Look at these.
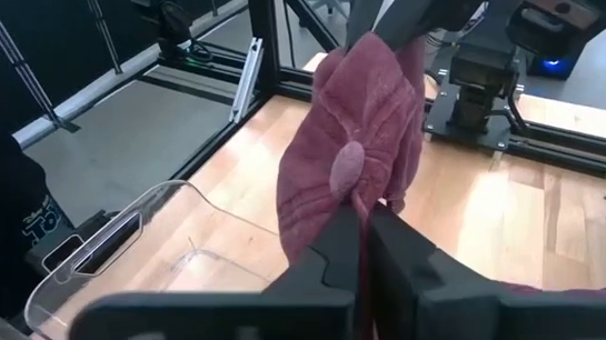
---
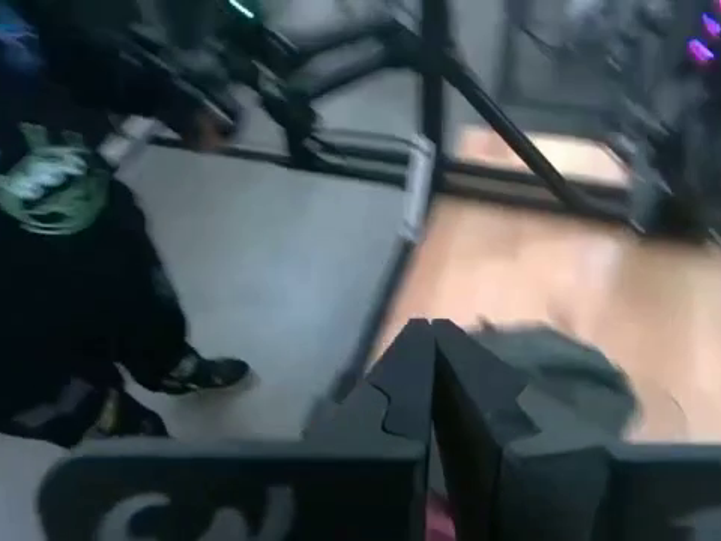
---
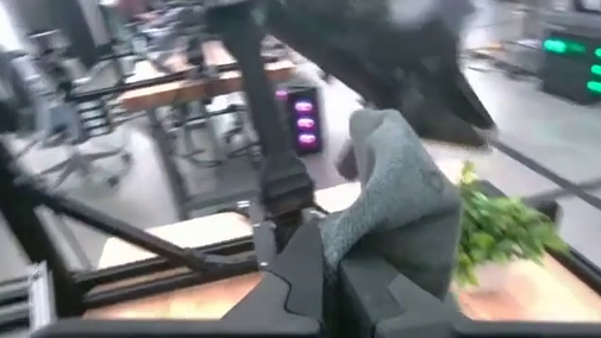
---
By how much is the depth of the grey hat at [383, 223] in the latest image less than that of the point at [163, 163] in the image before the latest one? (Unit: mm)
2306

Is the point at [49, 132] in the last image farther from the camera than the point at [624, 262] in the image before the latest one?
Yes

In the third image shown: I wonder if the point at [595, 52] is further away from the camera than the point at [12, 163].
Yes

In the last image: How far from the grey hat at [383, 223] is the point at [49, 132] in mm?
3065

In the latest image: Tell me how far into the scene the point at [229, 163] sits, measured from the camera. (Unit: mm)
2505

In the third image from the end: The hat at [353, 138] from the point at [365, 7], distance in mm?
60

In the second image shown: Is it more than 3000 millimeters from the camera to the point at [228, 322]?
No

